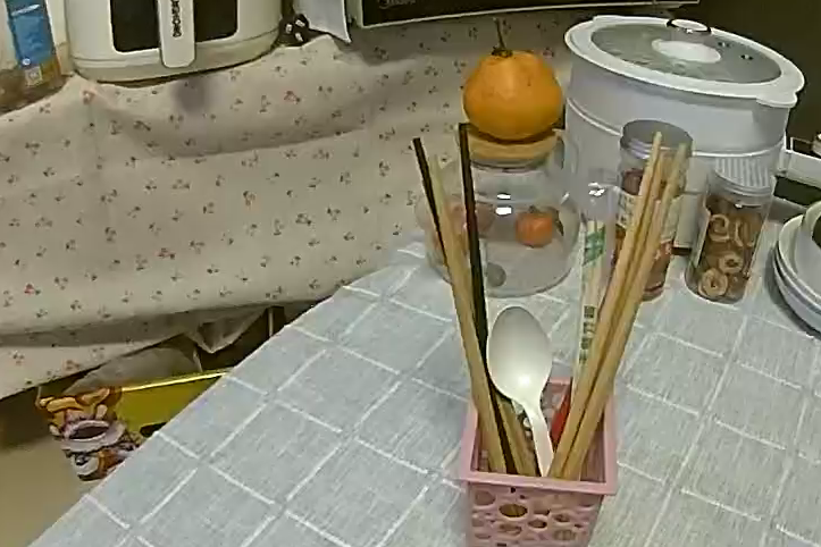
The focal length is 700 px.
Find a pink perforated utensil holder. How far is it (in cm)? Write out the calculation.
Pixel: (526, 523)
Opposite edges: (465, 495), (606, 497)
Size in the image = √((606 − 465)² + (497 − 495)²) = 141 px
Actual size ≈ 7.0 cm
Depth = focal length × actual size / size in the image = 700 × 7.0 / 141 = 34.8 cm
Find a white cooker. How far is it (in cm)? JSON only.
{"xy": [721, 87], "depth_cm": 52.3}
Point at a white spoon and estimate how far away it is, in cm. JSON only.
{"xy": [519, 354], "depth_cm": 36.4}
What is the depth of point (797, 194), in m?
0.732
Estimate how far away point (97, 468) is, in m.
0.727
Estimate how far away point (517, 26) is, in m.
0.729
